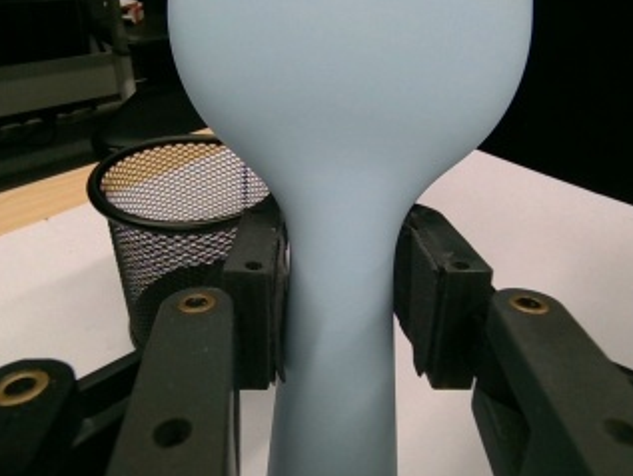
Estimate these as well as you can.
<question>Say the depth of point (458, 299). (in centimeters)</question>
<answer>7.7 cm</answer>
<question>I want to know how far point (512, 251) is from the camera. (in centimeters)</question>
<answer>34.5 cm</answer>
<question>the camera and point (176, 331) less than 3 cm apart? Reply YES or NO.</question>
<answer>NO</answer>
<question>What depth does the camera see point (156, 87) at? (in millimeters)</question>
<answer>1184 mm</answer>
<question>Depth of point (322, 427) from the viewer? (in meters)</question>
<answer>0.087 m</answer>
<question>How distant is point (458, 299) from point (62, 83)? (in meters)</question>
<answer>1.755 m</answer>
